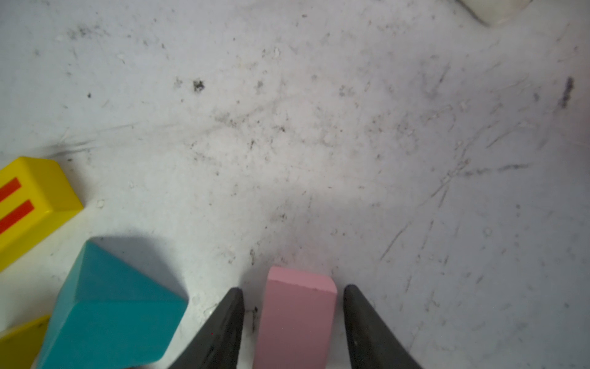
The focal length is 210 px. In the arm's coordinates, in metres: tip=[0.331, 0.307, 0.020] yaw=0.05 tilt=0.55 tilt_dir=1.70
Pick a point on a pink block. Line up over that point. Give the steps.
Pink block: pixel (296, 319)
Where the gripper would land: (289, 296)
Gap right in the image ≈ 0.003 m
Gap up in the image ≈ -0.003 m
Image right, in the arm's axes = (cos(yaw), sin(yaw)) = (cos(0.05), sin(0.05)) = (0.999, 0.050)
Image up, in the arm's axes = (-sin(yaw), cos(yaw)) = (-0.050, 0.999)
Move = gap right * image right + gap up * image up = 0.003 * (0.999, 0.050) + (-0.003) * (-0.050, 0.999) = (0.003, -0.003) m
New position = tip + move = (0.331, 0.307) + (0.003, -0.003) = (0.334, 0.304) m
Length of the move = sqrt(0.003^2 + (-0.003)^2) = 0.004 m
Already lined up (within 0.02 m)? 0.004 < 0.02, so yes
